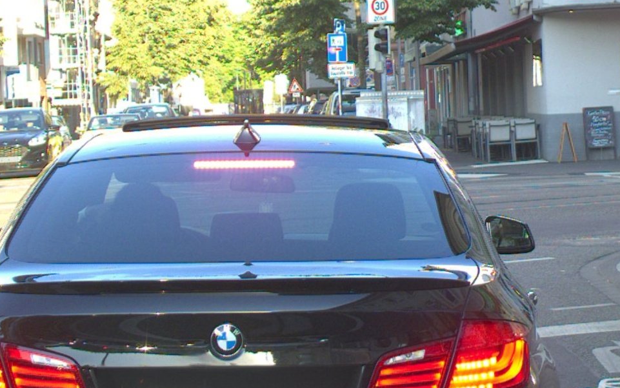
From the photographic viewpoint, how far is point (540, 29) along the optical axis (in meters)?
51.8

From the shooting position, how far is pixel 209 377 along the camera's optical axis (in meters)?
5.51

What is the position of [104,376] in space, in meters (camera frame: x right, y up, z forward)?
(-0.50, -0.44, 5.44)

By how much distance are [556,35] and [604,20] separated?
1.96m

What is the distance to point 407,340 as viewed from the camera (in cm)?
565

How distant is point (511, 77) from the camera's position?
198 ft

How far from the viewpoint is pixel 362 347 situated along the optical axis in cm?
571

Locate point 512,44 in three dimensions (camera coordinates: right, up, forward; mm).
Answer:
(5370, 3940, 58510)

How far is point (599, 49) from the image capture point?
46.5 m

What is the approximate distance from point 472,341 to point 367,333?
12.3 inches

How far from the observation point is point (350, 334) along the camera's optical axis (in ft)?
18.4

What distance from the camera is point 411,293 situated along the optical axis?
5689 mm

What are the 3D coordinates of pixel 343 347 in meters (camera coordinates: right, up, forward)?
(0.09, -0.39, 5.65)

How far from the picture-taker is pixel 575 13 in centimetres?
4652
